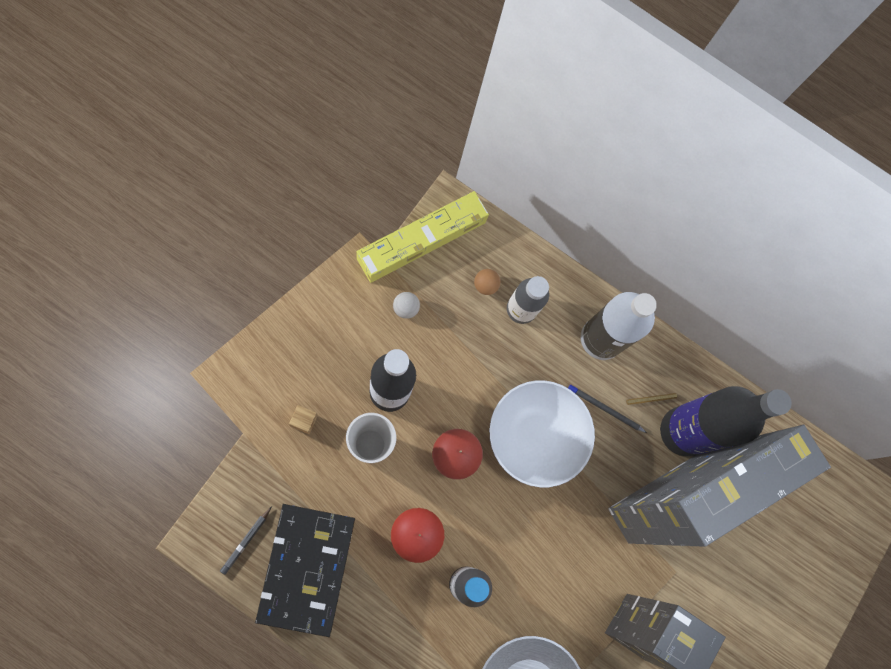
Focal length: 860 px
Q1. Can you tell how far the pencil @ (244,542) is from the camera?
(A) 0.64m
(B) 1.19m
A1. (B) 1.19m

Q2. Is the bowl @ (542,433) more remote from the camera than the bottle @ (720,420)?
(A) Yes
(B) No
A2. (A) Yes

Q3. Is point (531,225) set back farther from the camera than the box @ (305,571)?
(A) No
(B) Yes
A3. (B) Yes

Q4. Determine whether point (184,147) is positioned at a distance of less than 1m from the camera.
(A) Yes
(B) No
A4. (B) No

